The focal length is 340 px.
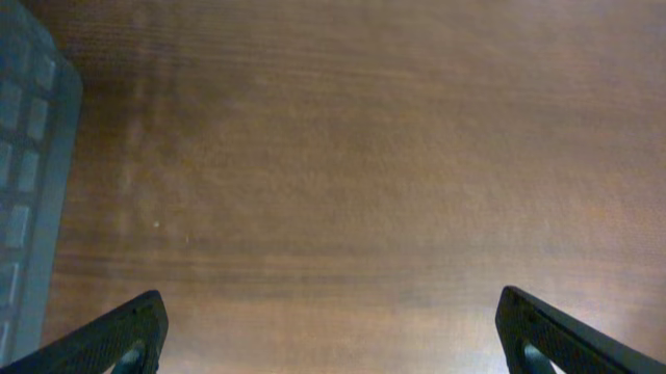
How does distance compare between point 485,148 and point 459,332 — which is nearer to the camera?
point 459,332

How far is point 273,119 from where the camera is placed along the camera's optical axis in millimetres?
285

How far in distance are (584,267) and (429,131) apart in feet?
0.540

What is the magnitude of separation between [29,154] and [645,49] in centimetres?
49.7

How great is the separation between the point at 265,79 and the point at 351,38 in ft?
0.274

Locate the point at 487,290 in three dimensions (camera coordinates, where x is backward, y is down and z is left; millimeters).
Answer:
(-263, 80, -120)

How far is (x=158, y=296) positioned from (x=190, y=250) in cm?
18.8

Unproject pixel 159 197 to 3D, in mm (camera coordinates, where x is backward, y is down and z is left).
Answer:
(-273, 8, 142)

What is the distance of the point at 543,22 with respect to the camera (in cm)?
30.3

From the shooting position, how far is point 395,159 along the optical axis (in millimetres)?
280

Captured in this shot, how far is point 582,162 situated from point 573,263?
3.34 inches

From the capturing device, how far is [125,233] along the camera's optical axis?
0.880 feet

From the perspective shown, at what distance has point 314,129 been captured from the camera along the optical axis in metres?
0.284

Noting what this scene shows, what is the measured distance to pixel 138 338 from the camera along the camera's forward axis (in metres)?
0.082

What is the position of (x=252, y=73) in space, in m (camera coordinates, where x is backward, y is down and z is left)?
(-0.292, -0.099, 0.071)

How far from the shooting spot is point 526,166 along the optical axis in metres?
0.280

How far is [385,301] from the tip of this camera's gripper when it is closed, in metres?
0.179

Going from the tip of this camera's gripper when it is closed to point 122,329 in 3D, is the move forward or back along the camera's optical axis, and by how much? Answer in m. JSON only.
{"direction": "back", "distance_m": 0.020}

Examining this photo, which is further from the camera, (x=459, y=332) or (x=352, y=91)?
(x=352, y=91)

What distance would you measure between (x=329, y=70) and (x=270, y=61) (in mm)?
52

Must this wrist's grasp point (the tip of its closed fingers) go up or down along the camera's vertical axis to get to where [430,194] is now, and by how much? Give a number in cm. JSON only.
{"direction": "up", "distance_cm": 2.8}

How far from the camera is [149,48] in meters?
0.295

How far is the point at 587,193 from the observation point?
277mm

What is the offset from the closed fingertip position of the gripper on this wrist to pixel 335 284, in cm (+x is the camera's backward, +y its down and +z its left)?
(-16.8, 4.1, -0.2)
